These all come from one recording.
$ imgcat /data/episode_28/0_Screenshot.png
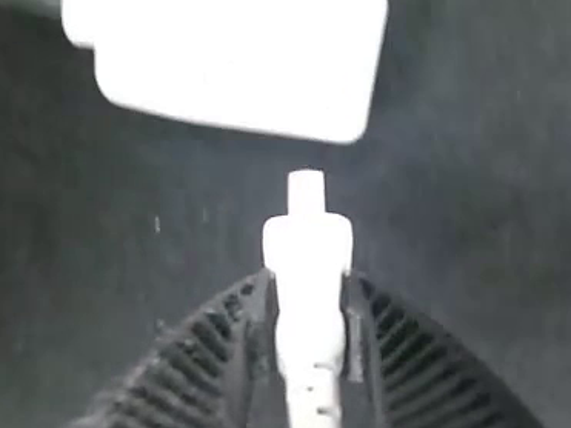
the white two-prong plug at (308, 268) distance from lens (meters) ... 0.13
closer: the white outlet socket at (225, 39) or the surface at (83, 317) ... white outlet socket at (225, 39)
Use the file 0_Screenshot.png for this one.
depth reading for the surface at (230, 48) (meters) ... 0.12
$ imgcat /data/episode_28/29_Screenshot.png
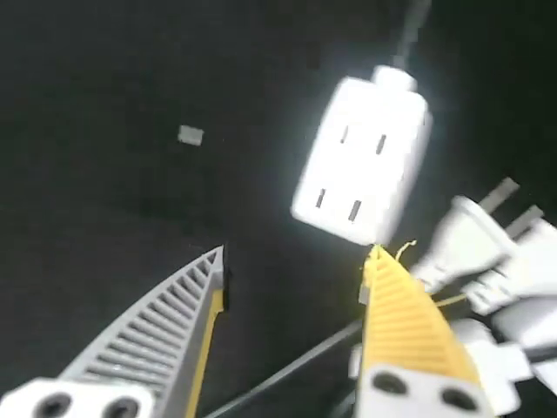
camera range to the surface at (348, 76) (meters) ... 0.14
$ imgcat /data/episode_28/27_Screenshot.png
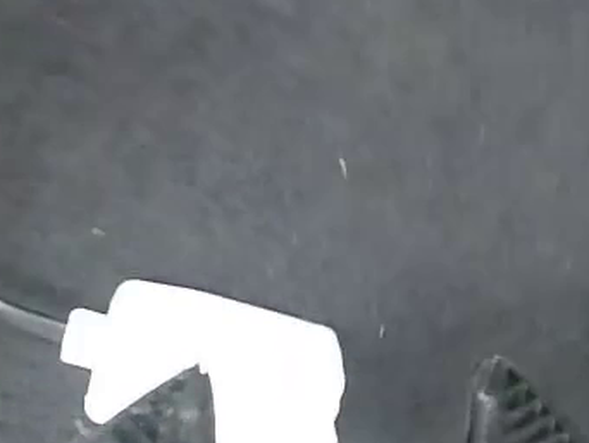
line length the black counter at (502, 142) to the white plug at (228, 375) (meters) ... 0.08
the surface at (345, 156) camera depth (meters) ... 0.16
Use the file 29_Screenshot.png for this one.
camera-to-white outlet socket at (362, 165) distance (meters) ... 0.12
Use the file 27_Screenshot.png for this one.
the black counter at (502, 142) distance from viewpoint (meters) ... 0.16
